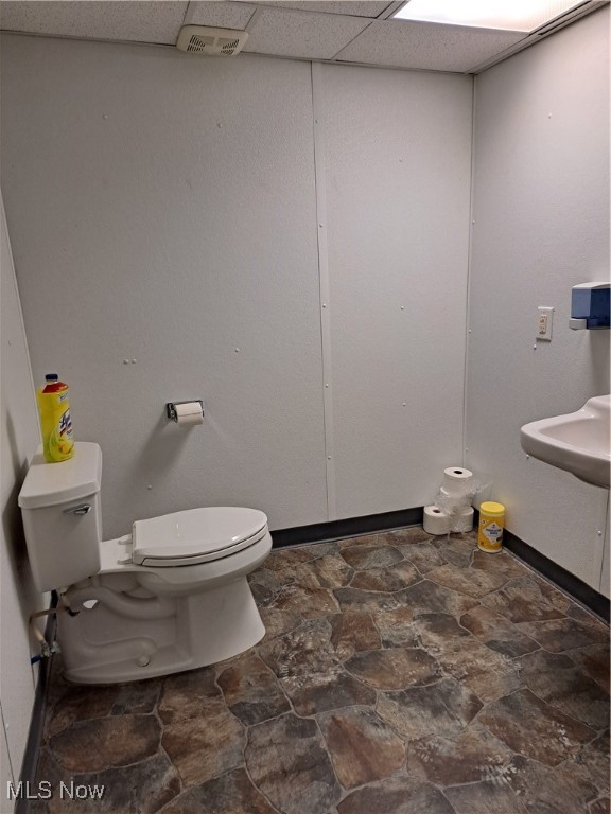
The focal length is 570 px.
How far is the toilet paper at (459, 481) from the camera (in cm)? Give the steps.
Opposite edges: (442, 480), (473, 480)
Real size ≈ 15.2 cm
Size in the image = 473 - 442 = 31 px
Distance = focal length × real size / size in the image = 570 × 15.2 / 31 = 279.5 cm
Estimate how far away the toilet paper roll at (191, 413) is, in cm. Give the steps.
Opposite edges: (175, 413), (203, 413)
Real size ≈ 11.5 cm
Size in the image = 203 - 175 = 28 px
Distance = focal length × real size / size in the image = 570 × 11.5 / 28 = 234.1 cm
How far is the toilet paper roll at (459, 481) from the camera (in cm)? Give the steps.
Opposite edges: (442, 480), (473, 480)
Real size ≈ 15.2 cm
Size in the image = 473 - 442 = 31 px
Distance = focal length × real size / size in the image = 570 × 15.2 / 31 = 279.5 cm
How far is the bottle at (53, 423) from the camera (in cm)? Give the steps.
Opposite edges: (50, 373), (60, 462)
Real size ≈ 29.7 cm
Size in the image = √((60 - 50)² + (462 - 373)²) = 90 px
Distance = focal length × real size / size in the image = 570 × 29.7 / 90 = 188.1 cm
